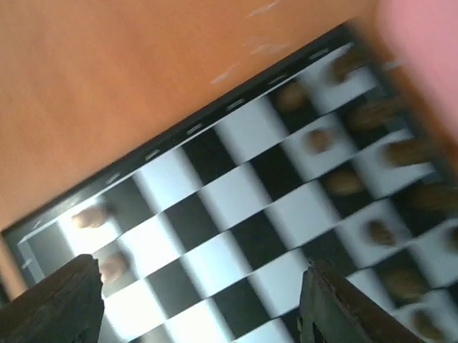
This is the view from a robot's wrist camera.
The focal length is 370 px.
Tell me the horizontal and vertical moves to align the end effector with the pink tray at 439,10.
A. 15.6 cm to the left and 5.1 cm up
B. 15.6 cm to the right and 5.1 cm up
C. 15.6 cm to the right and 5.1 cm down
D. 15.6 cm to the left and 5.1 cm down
B. 15.6 cm to the right and 5.1 cm up
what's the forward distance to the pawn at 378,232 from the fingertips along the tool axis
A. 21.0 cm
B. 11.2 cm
B. 11.2 cm
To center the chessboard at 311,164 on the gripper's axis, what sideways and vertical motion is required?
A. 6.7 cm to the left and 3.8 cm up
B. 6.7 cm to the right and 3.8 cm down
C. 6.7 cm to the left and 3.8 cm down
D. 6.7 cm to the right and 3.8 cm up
B. 6.7 cm to the right and 3.8 cm down
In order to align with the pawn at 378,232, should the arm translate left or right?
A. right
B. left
A. right
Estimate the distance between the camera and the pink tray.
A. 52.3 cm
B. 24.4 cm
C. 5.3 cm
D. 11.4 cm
B. 24.4 cm
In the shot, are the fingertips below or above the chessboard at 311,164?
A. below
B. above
A. below
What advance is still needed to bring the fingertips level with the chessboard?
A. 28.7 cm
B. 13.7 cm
B. 13.7 cm
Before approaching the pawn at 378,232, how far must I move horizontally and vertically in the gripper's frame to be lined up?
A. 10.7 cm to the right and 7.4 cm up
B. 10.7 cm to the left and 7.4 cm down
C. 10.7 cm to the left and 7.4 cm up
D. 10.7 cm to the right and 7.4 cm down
D. 10.7 cm to the right and 7.4 cm down
